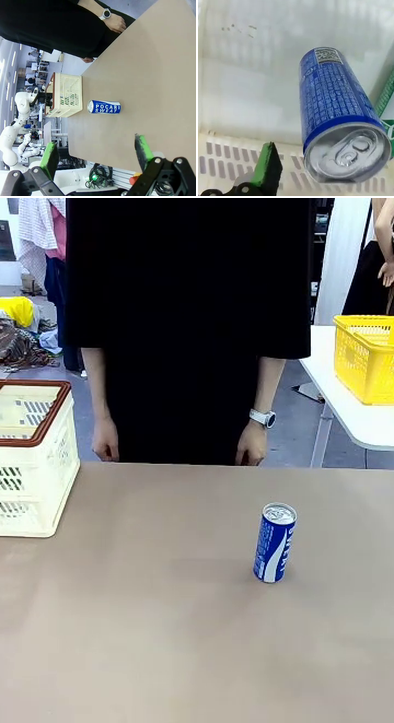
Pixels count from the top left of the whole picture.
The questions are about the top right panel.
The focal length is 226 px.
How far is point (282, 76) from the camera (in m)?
0.241
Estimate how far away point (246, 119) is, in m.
0.264
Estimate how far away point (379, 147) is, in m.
0.126
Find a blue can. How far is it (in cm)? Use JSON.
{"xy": [338, 113], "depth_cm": 12.3}
